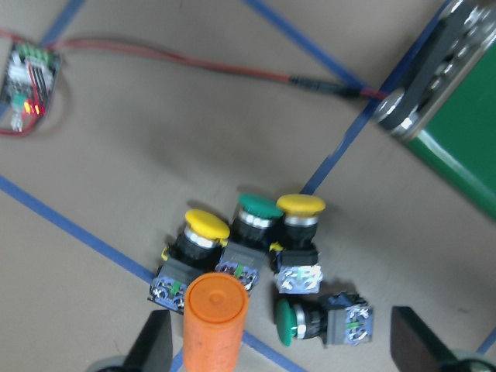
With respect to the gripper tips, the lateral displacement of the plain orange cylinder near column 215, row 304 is 4 centimeters left.
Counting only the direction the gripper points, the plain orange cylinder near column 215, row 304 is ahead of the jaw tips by 9 centimeters.
